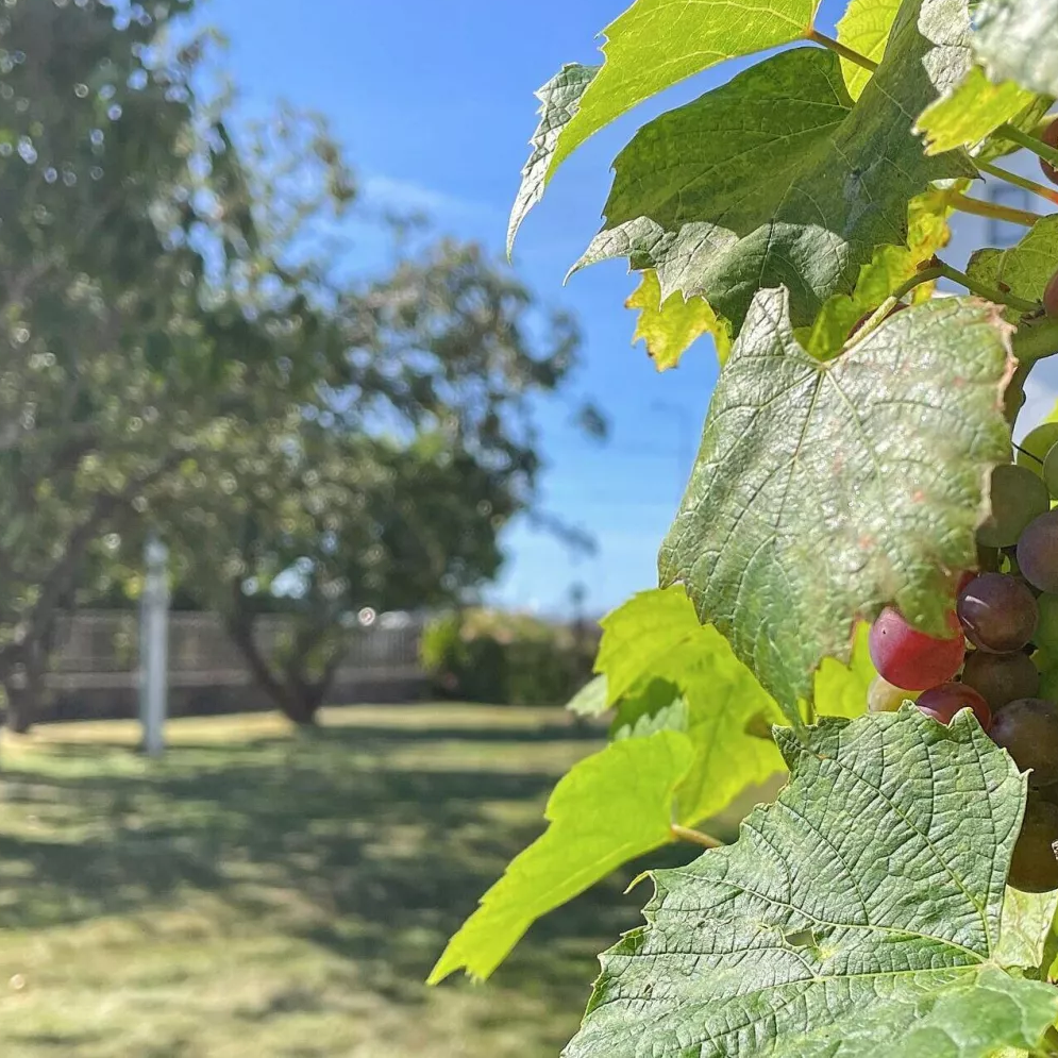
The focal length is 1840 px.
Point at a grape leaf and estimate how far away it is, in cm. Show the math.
Location: (838, 483)
Endpoints: (725, 636), (972, 302)
Apparent span = √((972 − 725)² + (636 − 302)²) = 415 px
True span ≈ 5.9 cm
Distance = focal length × true span ÷ apparent span = 1840 × 5.9 ÷ 415 = 26.2 cm
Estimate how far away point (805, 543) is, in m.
0.263
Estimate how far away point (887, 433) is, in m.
0.259
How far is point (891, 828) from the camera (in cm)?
29.2
